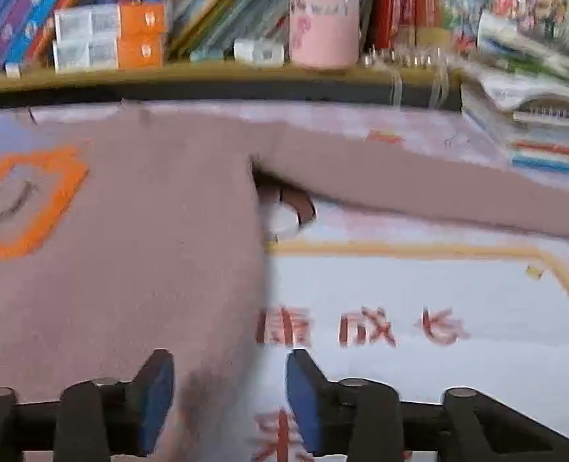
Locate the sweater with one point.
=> (85,280)
